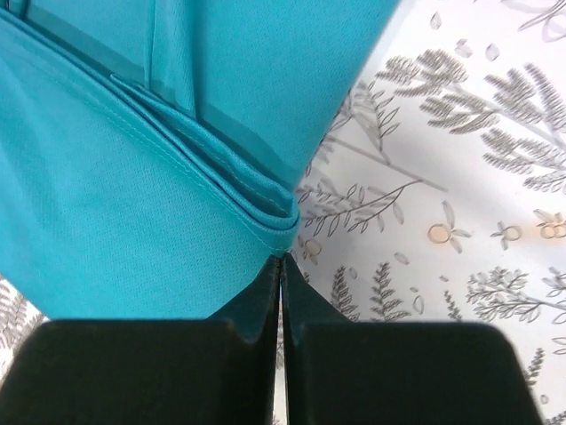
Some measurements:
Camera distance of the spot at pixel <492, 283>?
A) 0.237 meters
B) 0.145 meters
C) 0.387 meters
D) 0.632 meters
B)
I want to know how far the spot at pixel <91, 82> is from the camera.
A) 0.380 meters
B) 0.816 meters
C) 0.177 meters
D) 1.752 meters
C)
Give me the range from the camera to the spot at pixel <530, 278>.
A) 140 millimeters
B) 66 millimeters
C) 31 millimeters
A)
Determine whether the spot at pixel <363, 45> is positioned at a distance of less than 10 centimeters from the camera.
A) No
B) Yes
A)
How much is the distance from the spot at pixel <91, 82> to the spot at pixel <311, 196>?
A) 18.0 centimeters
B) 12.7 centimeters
B)
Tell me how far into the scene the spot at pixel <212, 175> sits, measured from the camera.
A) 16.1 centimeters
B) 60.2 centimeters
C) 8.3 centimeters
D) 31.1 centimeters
A)
